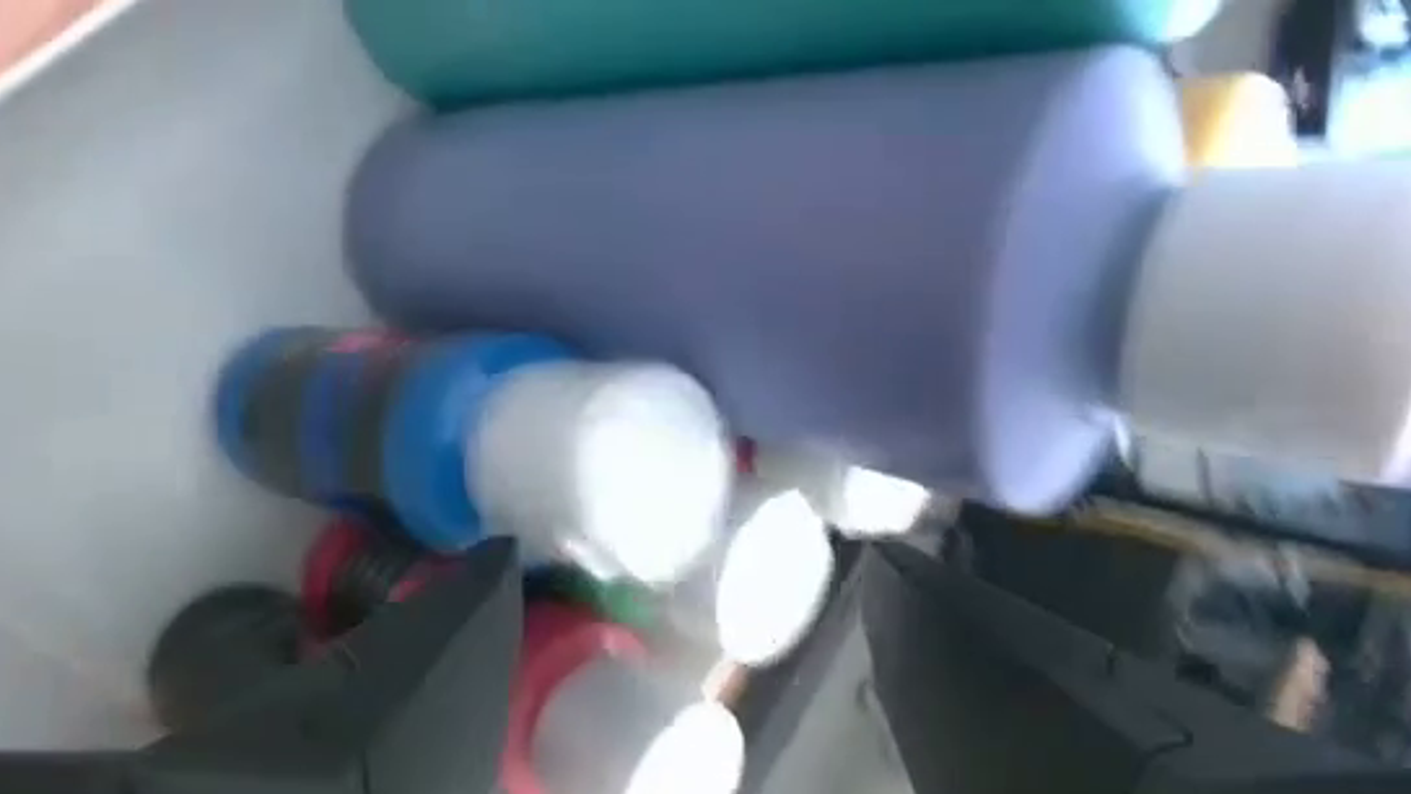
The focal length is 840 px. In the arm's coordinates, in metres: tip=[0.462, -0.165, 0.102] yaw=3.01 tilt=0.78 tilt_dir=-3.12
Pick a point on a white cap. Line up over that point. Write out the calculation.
White cap: at (1292, 336)
Spot straight below the gripper: (671, 600)
Gap right in the picture ≈ 0.014 m
Gap up in the picture ≈ 0.039 m
Picture right, in the arm's axes = (cos(yaw), sin(yaw)) = (cos(3.01), sin(3.01)) = (-0.991, 0.131)
Picture up, in the arm's axes = (-sin(yaw), cos(yaw)) = (-0.131, -0.991)
Move = gap right × picture right + gap up × picture up = 0.014 × (-0.991, 0.131) + 0.039 × (-0.131, -0.991) = (-0.019, -0.037) m
Target = tip + move = (0.462, -0.165) + (-0.019, -0.037) = (0.443, -0.202) m
Distance to move = √((-0.019)² + (-0.037)²) = 0.042 m
Lined up before moving (within 0.02 m)? 0.042 ≥ 0.02, so no
